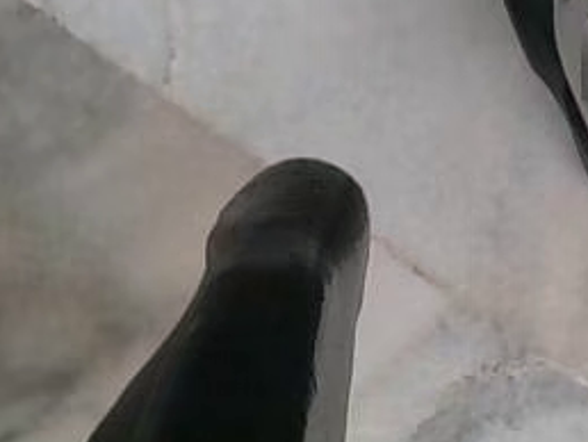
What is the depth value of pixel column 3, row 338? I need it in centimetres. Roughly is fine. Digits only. 68
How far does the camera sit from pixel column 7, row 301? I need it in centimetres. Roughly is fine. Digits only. 67
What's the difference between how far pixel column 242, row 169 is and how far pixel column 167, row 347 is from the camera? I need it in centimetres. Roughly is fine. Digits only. 54
